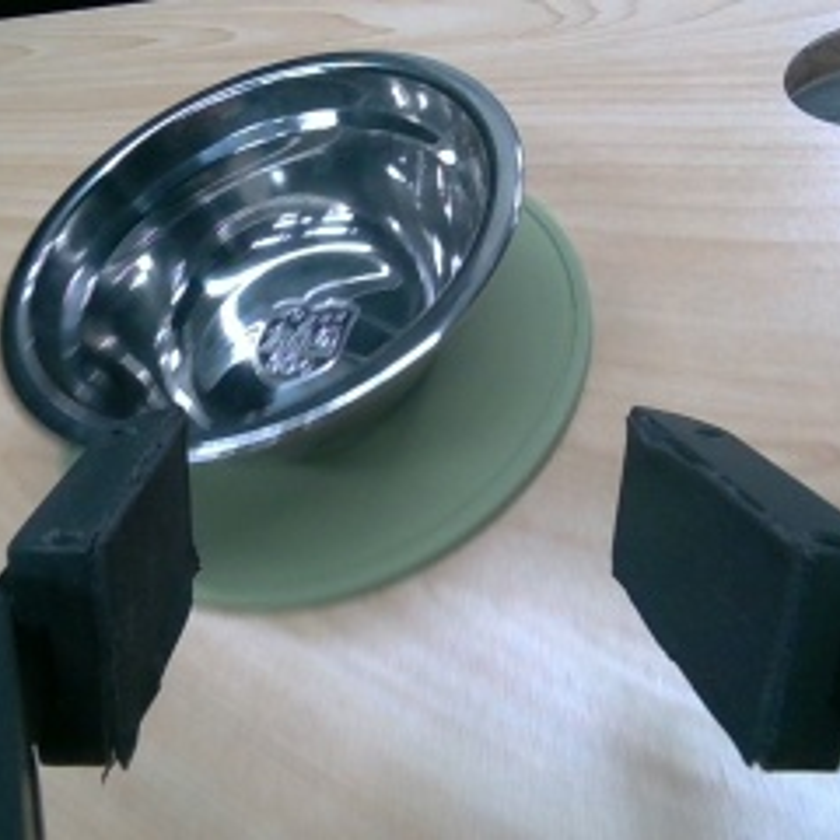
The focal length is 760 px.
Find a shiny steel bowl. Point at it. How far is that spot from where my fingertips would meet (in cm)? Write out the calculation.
Where the fingertips would meet: at (398, 463), depth ≈ 11.2 cm
Shiny steel bowl: at (253, 271), depth ≈ 23.6 cm
Forward = object depth - fingertip depth = 23.6 - 11.2 = 12.4 cm
Right of the fingertips ≈ -3.5 cm
Down from the fingertips ≈ -5.2 cm
Straight-line distance = sqrt(forward^2 + right^2 + down^2) = sqrt(12.4^2 + (-3.5)^2 + (-5.2)^2) = 13.9 cm
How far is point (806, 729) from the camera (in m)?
0.069
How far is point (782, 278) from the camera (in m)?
0.188
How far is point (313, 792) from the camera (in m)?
0.156
